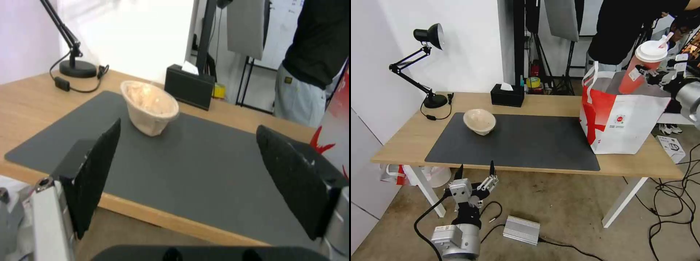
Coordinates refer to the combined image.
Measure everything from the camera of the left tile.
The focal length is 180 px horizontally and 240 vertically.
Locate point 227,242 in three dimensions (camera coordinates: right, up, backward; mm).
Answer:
(92, -145, -299)

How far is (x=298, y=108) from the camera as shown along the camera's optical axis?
1.197 metres

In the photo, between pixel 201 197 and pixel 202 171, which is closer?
pixel 201 197

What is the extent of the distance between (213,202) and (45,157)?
32.9 cm

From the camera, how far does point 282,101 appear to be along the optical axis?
1274 mm

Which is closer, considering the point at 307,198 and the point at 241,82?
the point at 307,198

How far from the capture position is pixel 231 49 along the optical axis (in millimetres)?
2176

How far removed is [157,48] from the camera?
2.851 ft

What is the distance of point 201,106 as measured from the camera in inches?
28.72

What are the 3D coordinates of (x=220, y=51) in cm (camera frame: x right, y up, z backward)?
(82.5, 104.5, -310.8)

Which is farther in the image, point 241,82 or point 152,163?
point 241,82

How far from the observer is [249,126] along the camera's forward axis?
686 mm

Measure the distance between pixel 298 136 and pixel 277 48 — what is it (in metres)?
2.322

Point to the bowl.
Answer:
(149, 105)

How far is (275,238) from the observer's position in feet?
1.004

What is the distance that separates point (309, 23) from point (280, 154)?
1.383 m

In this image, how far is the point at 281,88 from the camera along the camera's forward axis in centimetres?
127.4

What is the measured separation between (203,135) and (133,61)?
21.33 inches
